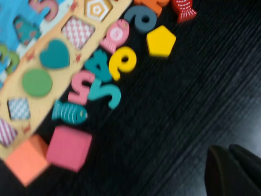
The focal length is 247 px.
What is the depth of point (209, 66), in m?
0.297
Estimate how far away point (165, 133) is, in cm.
29.0
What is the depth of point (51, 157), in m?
0.271
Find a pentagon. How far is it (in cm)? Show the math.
Pixel: (161, 41)
Opposite edges: (153, 56), (165, 27)
Apparent size = √((165 − 153)² + (56 − 27)²) = 31 px
True size ≈ 3.6 cm
Distance = focal length × true size / apparent size = 247 × 3.6 / 31 = 28.7 cm
